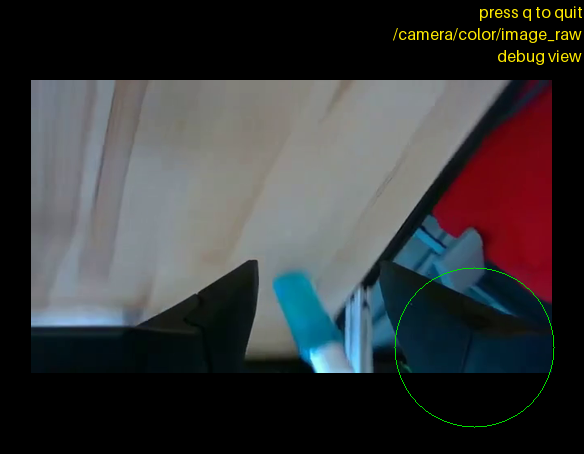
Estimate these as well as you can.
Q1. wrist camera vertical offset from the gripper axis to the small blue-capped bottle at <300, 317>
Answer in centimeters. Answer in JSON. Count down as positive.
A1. {"down_cm": 6.7}

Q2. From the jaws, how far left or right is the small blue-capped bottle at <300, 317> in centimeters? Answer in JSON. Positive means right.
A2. {"right_cm": -0.6}

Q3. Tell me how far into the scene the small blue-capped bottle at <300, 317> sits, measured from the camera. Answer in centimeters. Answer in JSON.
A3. {"estimate_cm": 18.6}

